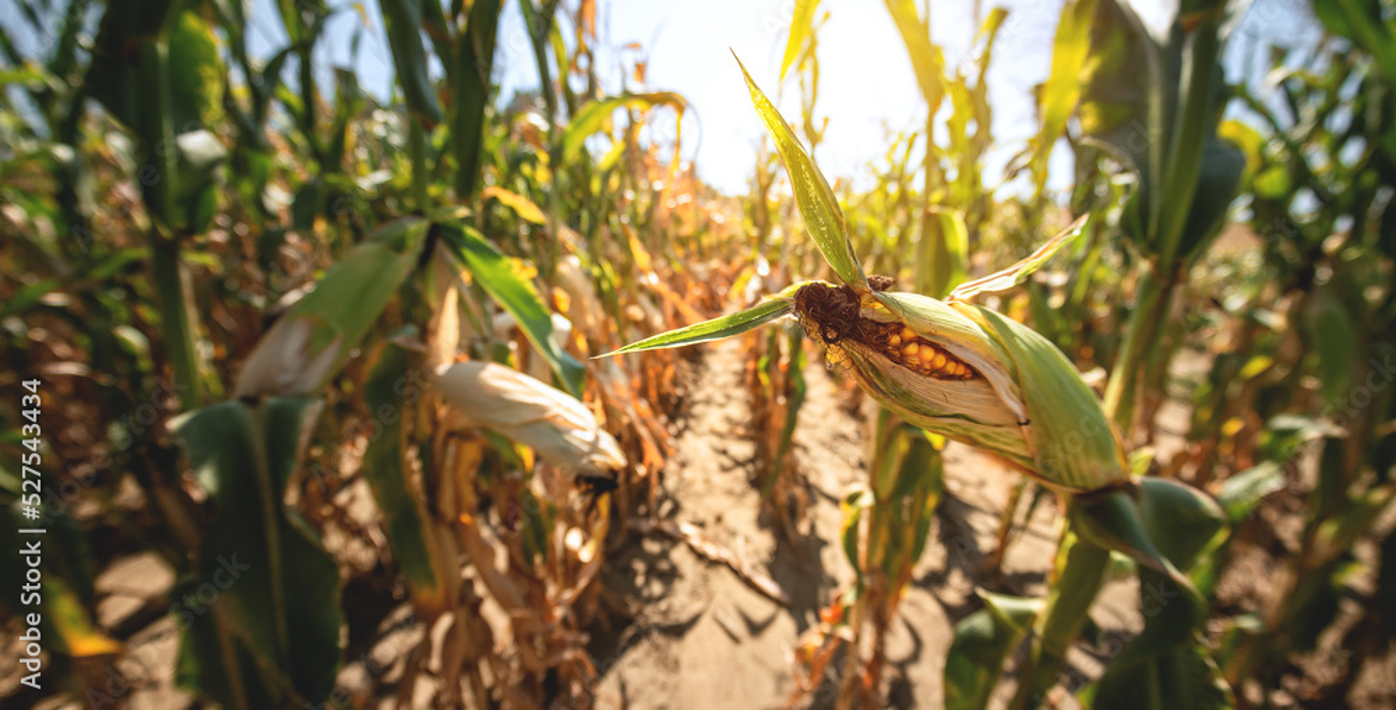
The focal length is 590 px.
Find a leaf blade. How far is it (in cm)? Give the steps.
Location: (811, 193)
Edge pixels: (733, 53), (864, 290)
Size in the image = √((864 - 733)² + (290 - 53)²) = 271 px
Physical size ≈ 12.7 cm
Distance = focal length × physical size / size in the image = 590 × 12.7 / 271 = 27.6 cm
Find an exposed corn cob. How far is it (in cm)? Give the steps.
Location: (970, 381)
Edge pixels: (797, 292), (1127, 467)
Size in the image = √((1127 - 797)² + (467 - 292)²) = 374 px
Physical size ≈ 21.0 cm
Distance = focal length × physical size / size in the image = 590 × 21.0 / 374 = 33.1 cm
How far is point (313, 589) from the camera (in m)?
0.43
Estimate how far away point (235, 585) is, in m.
0.41
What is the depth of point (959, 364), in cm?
33.0
